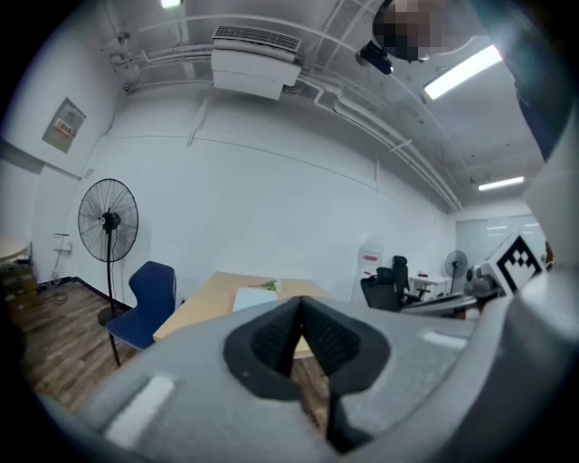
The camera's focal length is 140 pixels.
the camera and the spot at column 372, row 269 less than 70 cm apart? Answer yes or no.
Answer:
No.
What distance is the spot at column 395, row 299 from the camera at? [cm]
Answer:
104.4 cm.
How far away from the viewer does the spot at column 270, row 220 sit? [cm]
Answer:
135.3 cm.
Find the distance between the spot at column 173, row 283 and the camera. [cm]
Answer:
72.7 cm.
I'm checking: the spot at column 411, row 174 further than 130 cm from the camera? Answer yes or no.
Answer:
Yes.
